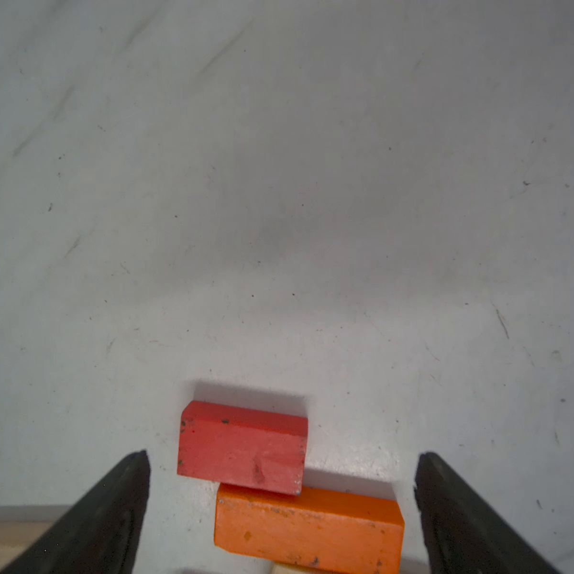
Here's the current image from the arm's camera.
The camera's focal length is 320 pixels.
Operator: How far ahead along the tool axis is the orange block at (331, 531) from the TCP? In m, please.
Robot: 0.026 m
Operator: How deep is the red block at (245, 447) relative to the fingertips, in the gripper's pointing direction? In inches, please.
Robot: 1.6 in
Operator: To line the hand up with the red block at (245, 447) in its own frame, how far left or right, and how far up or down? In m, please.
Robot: left 0.019 m, then down 0.043 m
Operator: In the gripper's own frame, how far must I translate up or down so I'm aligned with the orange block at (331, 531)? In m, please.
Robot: down 0.077 m
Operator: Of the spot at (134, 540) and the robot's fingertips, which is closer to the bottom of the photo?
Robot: the spot at (134, 540)
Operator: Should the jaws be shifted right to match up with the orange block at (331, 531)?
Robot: yes
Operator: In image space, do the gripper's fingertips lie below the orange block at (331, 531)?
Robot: no
